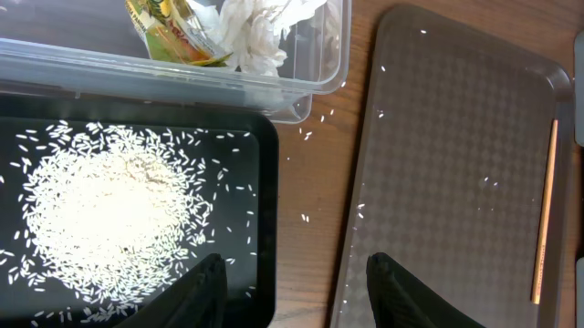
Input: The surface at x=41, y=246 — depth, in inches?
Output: around 9.2 inches
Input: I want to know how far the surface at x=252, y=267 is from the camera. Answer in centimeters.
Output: around 27.9 centimeters
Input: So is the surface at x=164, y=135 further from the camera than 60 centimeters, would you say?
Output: no
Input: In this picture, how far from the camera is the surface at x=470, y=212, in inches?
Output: around 13.8 inches
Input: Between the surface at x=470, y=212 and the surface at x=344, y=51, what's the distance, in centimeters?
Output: around 26.5 centimeters
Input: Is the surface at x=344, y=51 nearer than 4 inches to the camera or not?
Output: no
